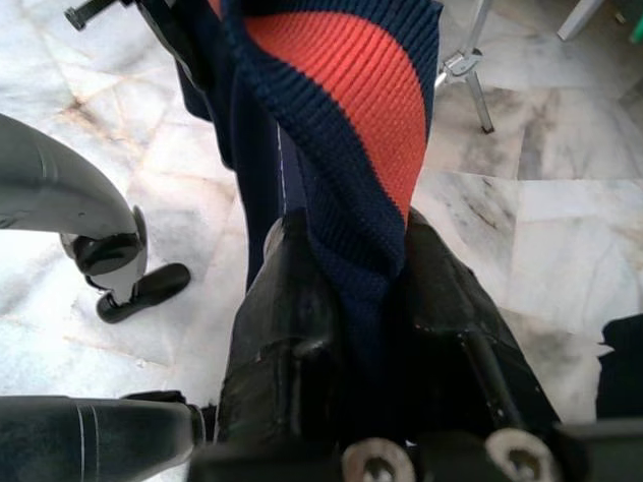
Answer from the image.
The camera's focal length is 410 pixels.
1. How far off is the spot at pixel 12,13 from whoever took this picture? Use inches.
44.2 inches
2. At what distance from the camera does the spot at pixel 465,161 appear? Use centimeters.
106.9 centimeters
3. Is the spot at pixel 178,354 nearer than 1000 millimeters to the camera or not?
yes
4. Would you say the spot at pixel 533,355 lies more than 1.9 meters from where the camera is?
no
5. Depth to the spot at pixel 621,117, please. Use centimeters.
116.9 centimeters
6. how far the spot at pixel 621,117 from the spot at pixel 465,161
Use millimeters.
521 millimeters
